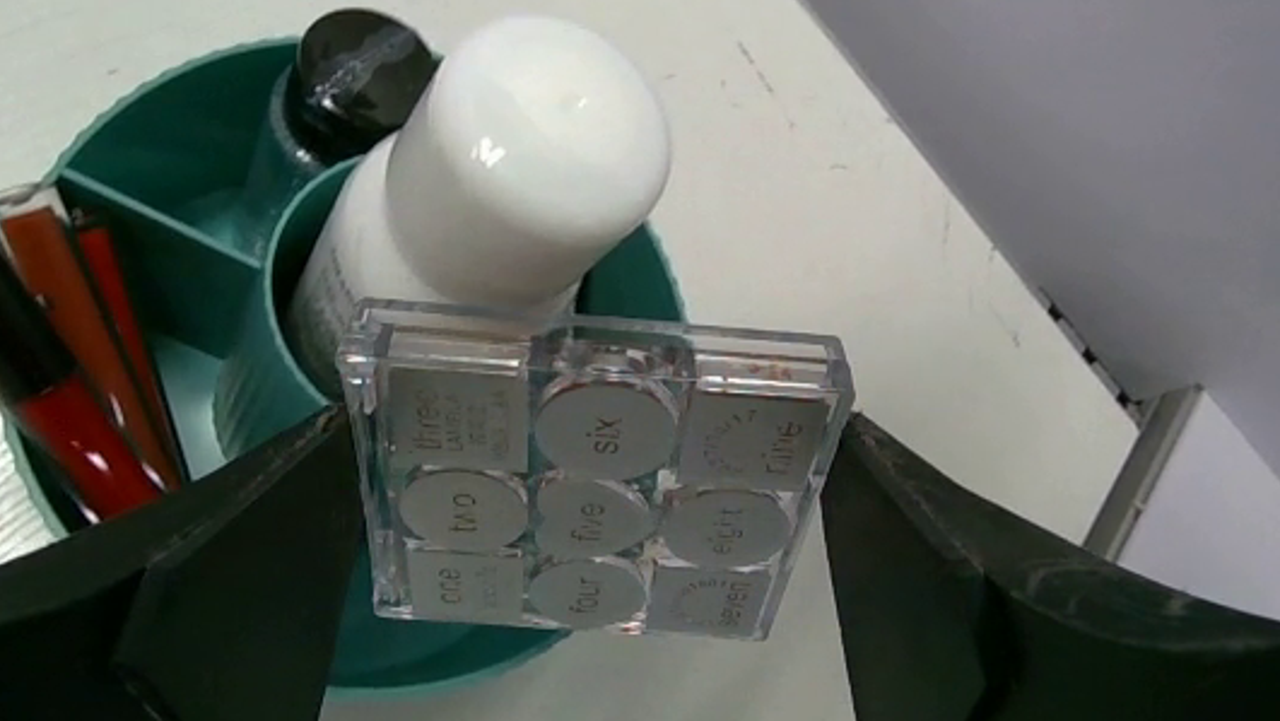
Is a small leftward camera yaw a good way to centre the teal round divided tub at 157,165?
Yes.
As a diptych made by cutting this image in two, which panel shows the part of the teal round divided tub at 157,165, left or right?
Left.
